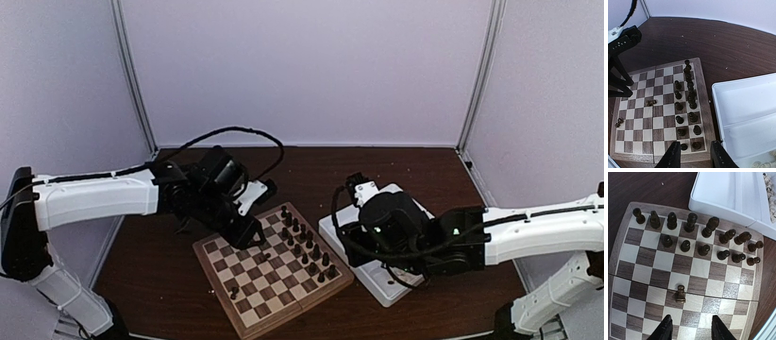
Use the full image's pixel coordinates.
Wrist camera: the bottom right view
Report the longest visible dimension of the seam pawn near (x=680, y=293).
About 27 mm.

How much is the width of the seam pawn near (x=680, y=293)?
About 16 mm.

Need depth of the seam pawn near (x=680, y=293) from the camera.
About 178 mm.

